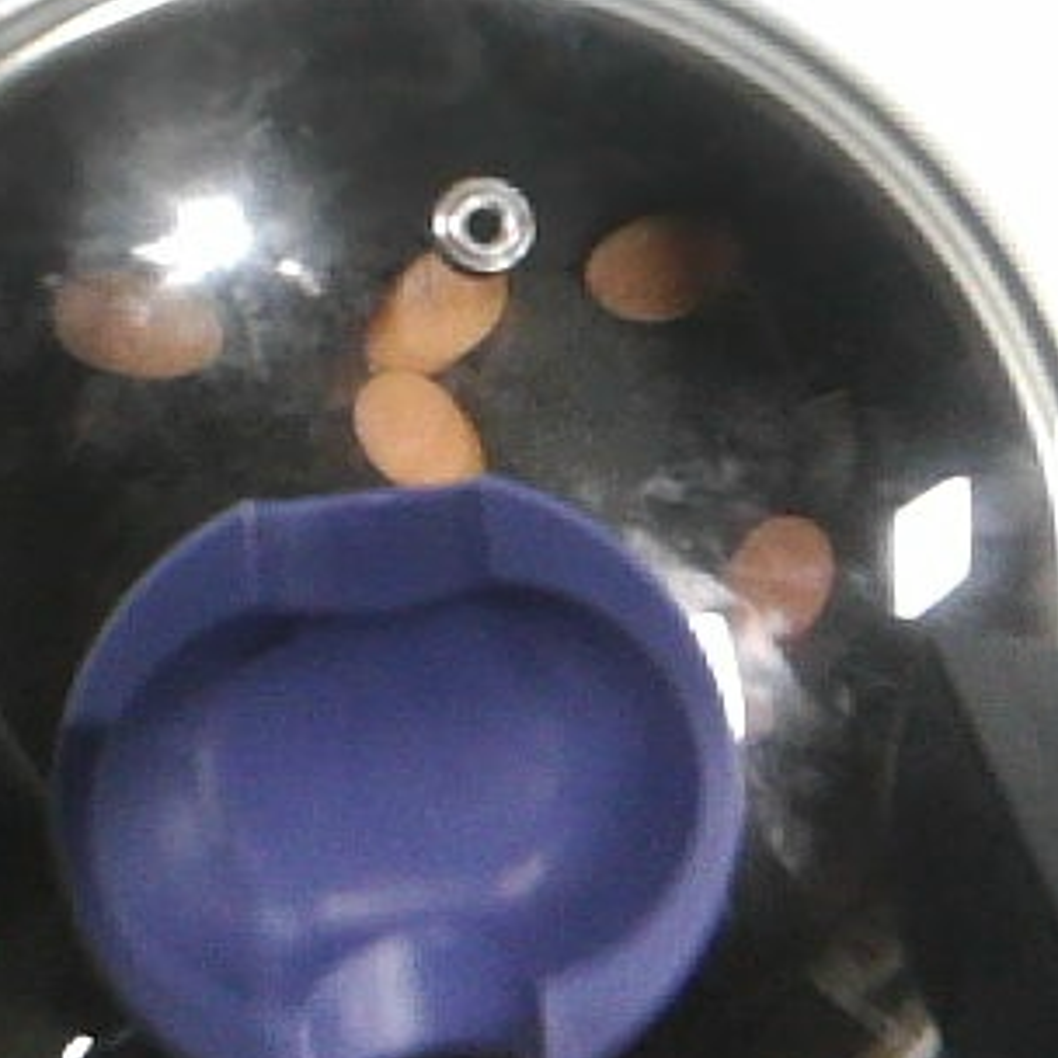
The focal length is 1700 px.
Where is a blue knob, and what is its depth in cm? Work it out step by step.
Position in the image: (398, 770)
Endpoints: (60, 843), (736, 753)
Size in pixels = sqrt((736 - 60)**2 + (843 - 753)**2) = 682 px
Actual size ~ 5.9 cm
Distance = focal length * actual size / size in pixels = 1700 * 5.9 / 682 = 14.7 cm
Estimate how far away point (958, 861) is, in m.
0.098
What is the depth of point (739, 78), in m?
0.192
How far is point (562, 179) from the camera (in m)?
0.267
